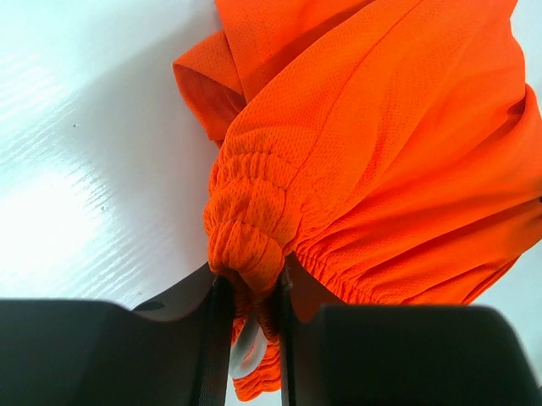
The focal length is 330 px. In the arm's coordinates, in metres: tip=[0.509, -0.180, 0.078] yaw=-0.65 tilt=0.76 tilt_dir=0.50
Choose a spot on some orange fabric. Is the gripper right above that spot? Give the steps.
Orange fabric: at (377, 124)
Where the gripper would land: (226, 214)
Offset right in the image ≈ 0.075 m
Offset up in the image ≈ 0.053 m
Image right, in the arm's axes = (cos(yaw), sin(yaw)) = (cos(-0.65), sin(-0.65)) = (0.796, -0.605)
Image up, in the arm's axes = (-sin(yaw), cos(yaw)) = (0.605, 0.796)
Move = offset right × image right + offset up × image up = 0.075 × (0.796, -0.605) + 0.053 × (0.605, 0.796) = (0.092, -0.003) m
Goal = tip + move = (0.509, -0.180) + (0.092, -0.003) = (0.601, -0.183) m
Length of the move = √(0.092² + (-0.003)²) = 0.092 m
Lined up (within 0.02 m)? 0.092 ≥ 0.02, so no
